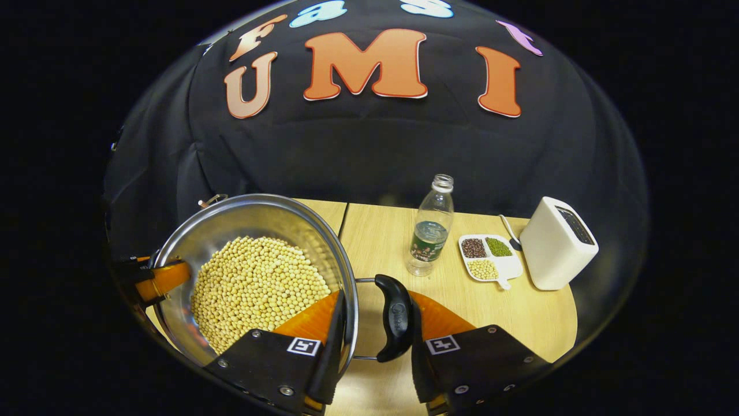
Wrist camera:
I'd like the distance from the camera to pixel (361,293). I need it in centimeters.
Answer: 34.2 centimeters
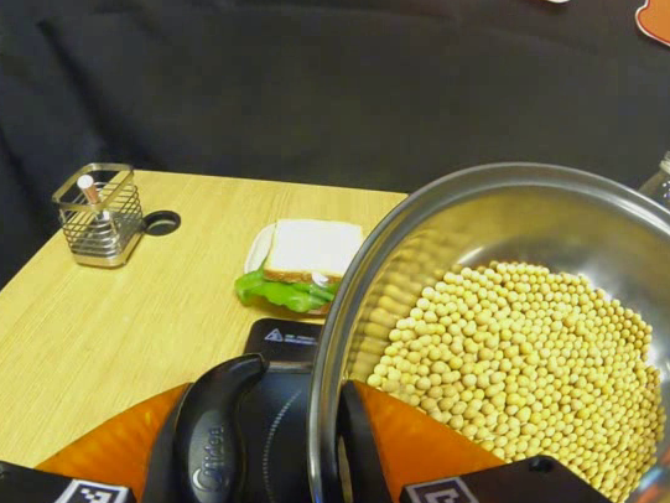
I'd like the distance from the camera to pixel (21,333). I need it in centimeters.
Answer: 35.6 centimeters
